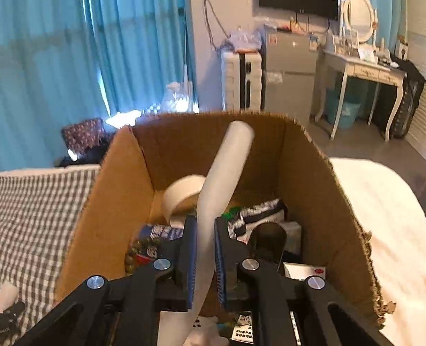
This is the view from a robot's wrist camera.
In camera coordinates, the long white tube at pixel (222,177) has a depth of 13 centimetres.
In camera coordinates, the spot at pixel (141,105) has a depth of 196 centimetres.
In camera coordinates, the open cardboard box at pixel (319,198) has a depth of 21 centimetres.
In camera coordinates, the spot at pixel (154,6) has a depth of 137 centimetres.
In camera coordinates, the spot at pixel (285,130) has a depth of 27 centimetres.
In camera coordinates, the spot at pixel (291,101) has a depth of 148 centimetres.
